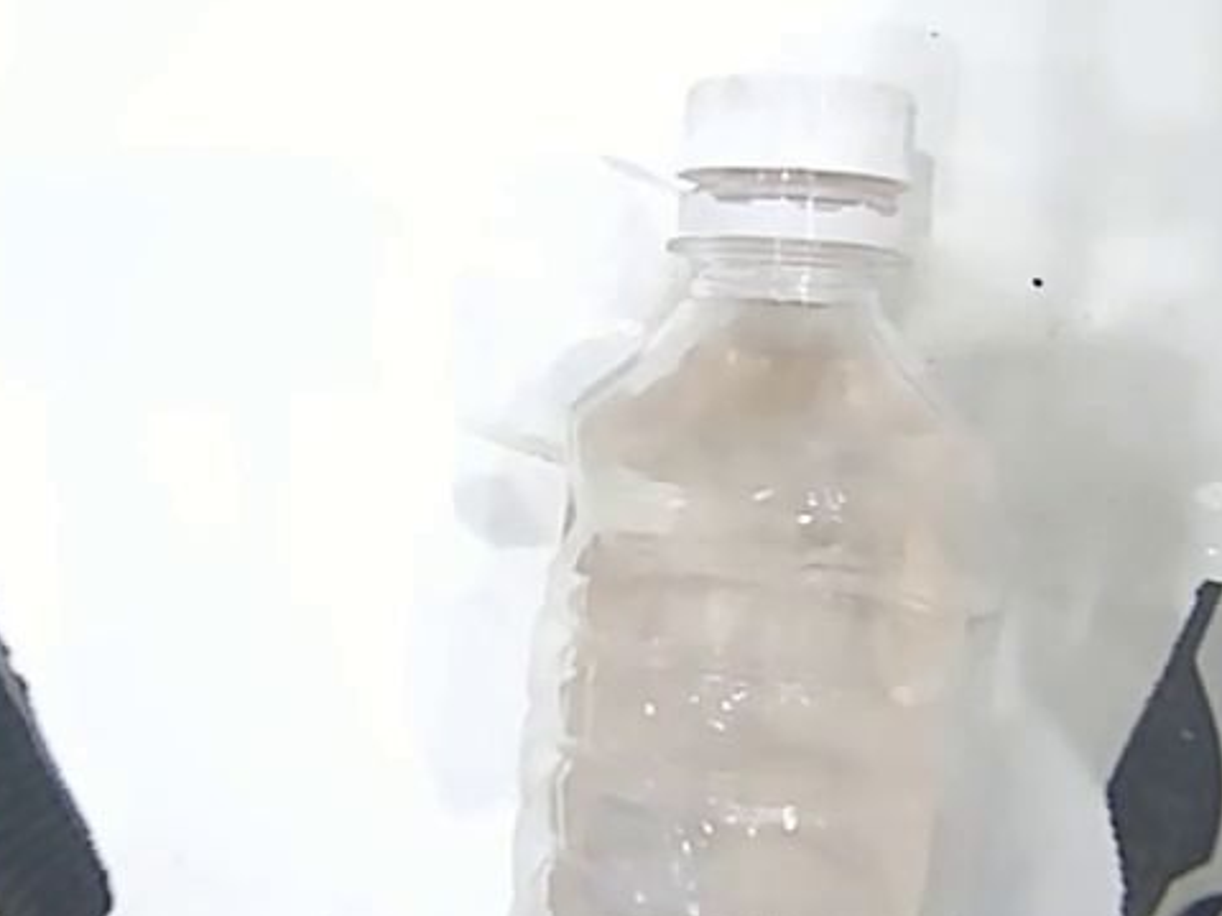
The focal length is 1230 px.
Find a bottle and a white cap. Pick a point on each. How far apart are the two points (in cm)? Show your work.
Bottle: at (758, 649), depth ≈ 15.3 cm
White cap: at (815, 126), depth ≈ 14.8 cm
Offset across the image ≈ 6.4 cm
Depth offset = 15.3 - 14.8 = 0.5 cm
Distance = √(offset across the image² + depth offset²) = √(6.4² + 0.5²) = 6.4 cm
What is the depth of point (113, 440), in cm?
21.8
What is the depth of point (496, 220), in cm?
19.8
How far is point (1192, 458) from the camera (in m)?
0.187
